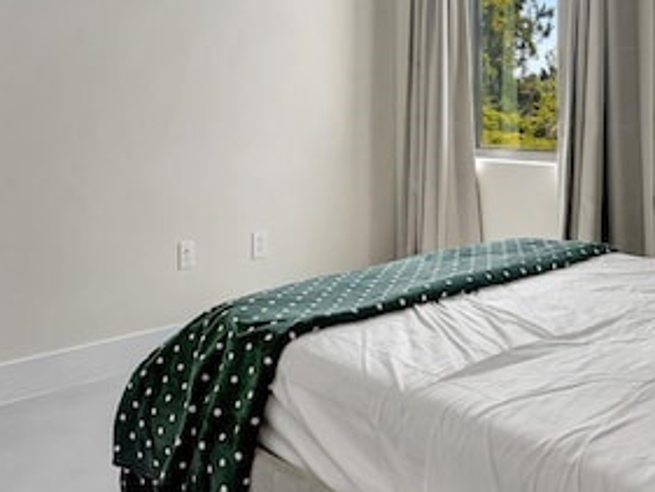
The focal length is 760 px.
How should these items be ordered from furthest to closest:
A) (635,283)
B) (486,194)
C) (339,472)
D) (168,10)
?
(486,194), (168,10), (635,283), (339,472)

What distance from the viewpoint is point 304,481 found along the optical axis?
4.88ft

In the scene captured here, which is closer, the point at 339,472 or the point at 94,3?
the point at 339,472

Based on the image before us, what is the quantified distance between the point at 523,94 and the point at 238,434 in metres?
2.55

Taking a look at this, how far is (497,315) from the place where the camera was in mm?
1802

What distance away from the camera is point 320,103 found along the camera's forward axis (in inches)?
149

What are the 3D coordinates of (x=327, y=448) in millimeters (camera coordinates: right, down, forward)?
(0, 370, 1470)

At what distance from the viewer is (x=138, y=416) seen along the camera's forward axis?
1.84 meters

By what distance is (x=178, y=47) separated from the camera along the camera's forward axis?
3180 mm

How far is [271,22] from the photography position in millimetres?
3494

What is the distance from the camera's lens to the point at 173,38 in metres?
3.16

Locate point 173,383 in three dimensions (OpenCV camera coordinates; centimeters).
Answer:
(-35, 31, 179)

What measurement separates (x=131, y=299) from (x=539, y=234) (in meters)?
1.84

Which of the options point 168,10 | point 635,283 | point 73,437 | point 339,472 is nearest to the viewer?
point 339,472

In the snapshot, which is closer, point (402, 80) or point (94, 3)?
point (94, 3)

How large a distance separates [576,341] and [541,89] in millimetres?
2131

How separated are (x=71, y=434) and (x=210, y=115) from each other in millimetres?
1438

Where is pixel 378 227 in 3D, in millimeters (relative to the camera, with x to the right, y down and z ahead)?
(282, -114, 4174)

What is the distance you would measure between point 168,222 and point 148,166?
265mm

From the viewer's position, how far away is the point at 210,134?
11.0 feet

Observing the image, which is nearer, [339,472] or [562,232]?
[339,472]

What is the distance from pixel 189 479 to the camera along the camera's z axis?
1.69 metres

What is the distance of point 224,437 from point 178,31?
2068mm
